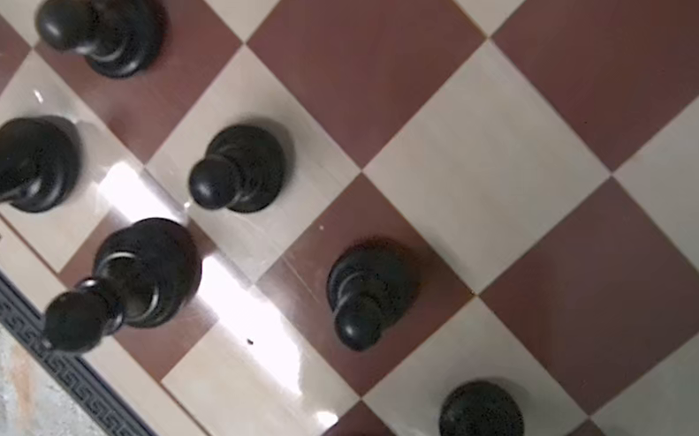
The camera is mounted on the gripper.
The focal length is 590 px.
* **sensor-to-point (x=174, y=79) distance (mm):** 114
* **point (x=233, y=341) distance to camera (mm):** 123
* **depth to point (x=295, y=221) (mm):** 116
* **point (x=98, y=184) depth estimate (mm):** 120
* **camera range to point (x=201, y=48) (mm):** 112
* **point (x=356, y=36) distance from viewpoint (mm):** 109
